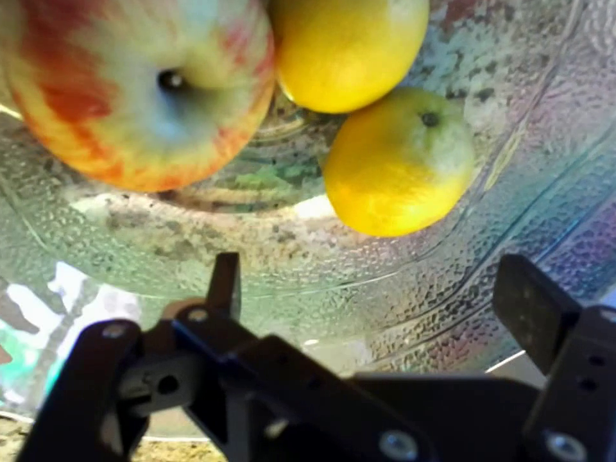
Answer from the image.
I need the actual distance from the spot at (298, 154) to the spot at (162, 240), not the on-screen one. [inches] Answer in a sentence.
The distance separating the spot at (298, 154) and the spot at (162, 240) is roughly 3.5 inches.

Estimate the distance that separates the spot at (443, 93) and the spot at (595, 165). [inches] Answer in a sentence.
Measured in 3D, the distance from the spot at (443, 93) to the spot at (595, 165) is 3.0 inches.

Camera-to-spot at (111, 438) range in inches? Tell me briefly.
The spot at (111, 438) sits 3.2 inches from the camera.

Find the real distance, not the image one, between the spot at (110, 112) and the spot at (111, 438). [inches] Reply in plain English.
Straight-line distance, the spot at (110, 112) to the spot at (111, 438): 3.5 inches.

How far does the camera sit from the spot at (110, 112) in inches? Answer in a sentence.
The picture puts the spot at (110, 112) at a depth of 5.1 inches.

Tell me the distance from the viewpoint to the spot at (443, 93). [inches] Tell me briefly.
The spot at (443, 93) sits 9.5 inches from the camera.

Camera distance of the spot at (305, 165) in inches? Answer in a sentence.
The distance from the camera to the spot at (305, 165) is 9.8 inches.

